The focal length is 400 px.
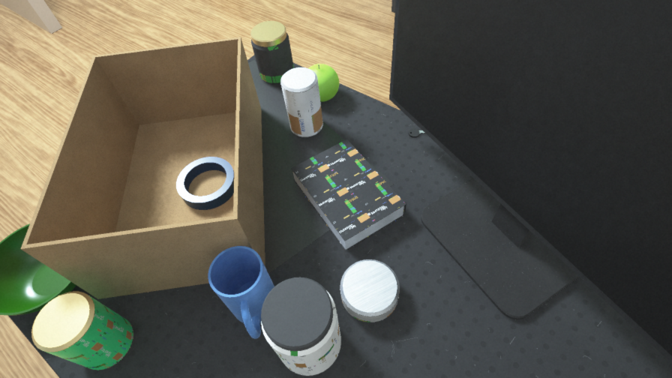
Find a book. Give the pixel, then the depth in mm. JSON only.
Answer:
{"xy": [348, 193], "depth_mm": 658}

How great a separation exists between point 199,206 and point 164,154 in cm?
16.5

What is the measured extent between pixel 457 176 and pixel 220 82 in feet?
1.580

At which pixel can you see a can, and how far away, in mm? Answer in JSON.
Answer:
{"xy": [302, 101], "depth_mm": 705}

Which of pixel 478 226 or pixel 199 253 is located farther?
pixel 478 226

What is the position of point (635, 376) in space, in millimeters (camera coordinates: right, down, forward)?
(385, 242, 510)

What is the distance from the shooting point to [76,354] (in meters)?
0.487

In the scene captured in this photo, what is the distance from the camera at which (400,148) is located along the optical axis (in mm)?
755

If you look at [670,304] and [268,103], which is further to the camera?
[268,103]

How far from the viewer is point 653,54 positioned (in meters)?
0.318

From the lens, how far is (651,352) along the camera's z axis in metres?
0.526

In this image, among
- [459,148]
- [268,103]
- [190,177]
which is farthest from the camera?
[268,103]

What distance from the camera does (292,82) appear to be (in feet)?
2.288

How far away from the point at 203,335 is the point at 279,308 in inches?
7.53

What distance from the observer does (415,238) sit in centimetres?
64.2

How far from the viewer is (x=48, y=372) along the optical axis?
45.31 inches

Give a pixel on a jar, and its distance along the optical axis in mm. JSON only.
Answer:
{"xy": [301, 325], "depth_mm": 437}

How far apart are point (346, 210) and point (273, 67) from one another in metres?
0.387

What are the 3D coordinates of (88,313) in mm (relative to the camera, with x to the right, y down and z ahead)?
(-303, 153, 486)

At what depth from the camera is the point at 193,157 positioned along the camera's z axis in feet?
2.519
